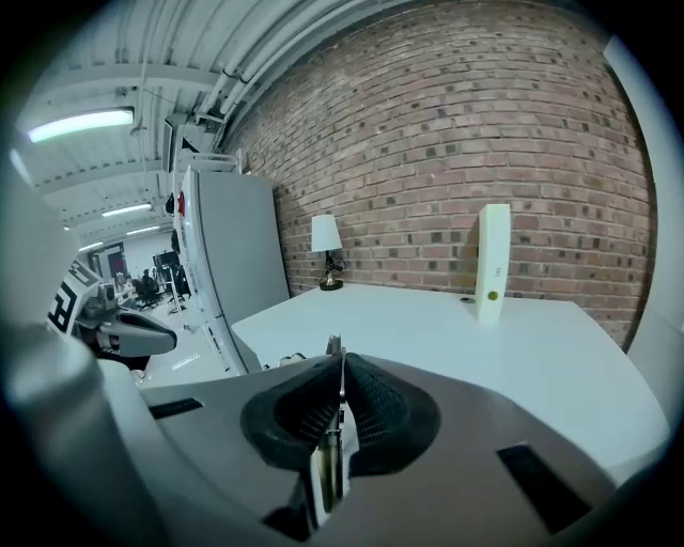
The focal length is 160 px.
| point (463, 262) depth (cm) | 56.0 |
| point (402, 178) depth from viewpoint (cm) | 61.0 |
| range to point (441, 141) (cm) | 47.3 |
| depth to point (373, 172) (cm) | 67.1 |
